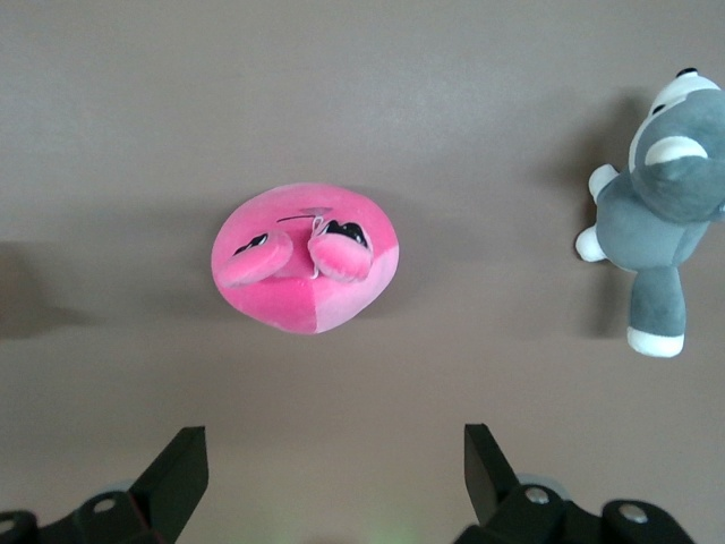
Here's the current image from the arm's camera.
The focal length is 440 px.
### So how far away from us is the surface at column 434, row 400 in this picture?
22.6 inches

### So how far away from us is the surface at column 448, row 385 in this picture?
22.4 inches

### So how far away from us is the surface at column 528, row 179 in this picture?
19.8 inches

